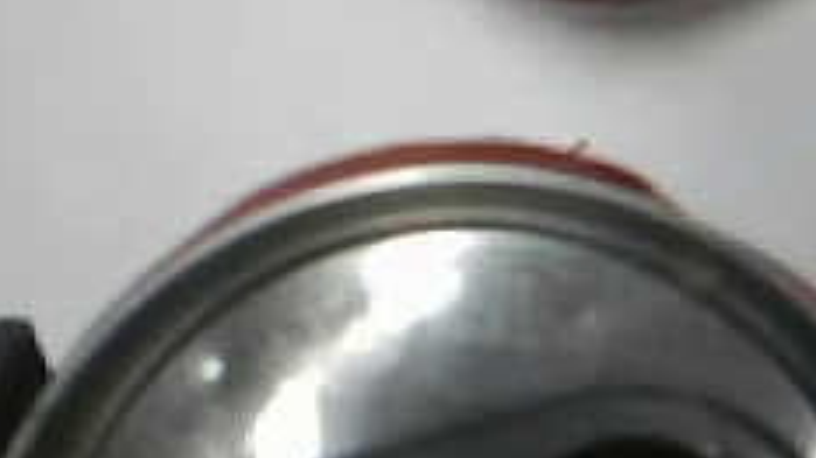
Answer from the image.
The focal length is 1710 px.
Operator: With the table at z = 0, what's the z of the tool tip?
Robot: 120 mm
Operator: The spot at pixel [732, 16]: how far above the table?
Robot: 0 mm
